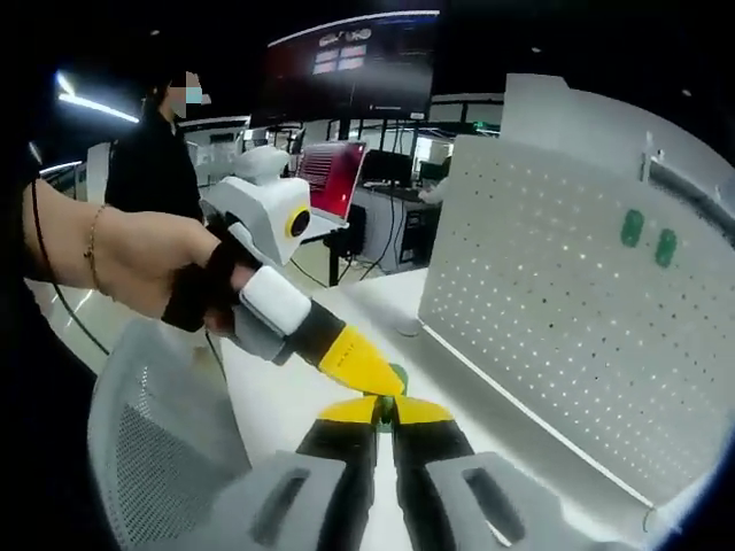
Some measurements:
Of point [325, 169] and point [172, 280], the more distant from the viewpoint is point [325, 169].
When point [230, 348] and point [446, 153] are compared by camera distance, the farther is point [446, 153].
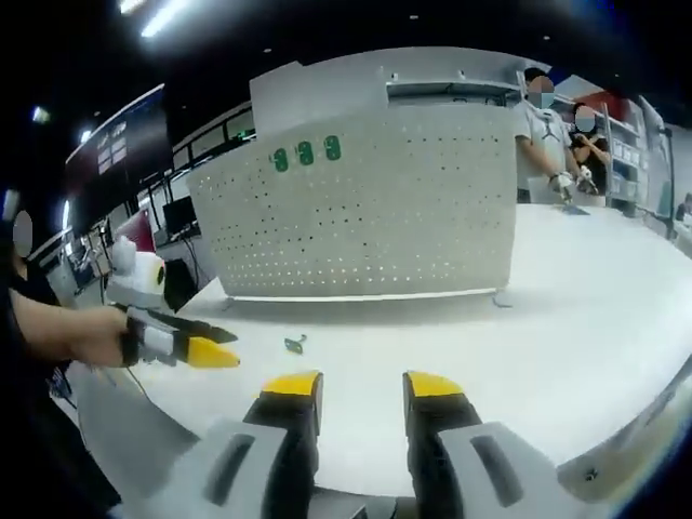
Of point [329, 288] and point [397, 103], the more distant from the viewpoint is point [397, 103].
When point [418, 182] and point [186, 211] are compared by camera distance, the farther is point [186, 211].
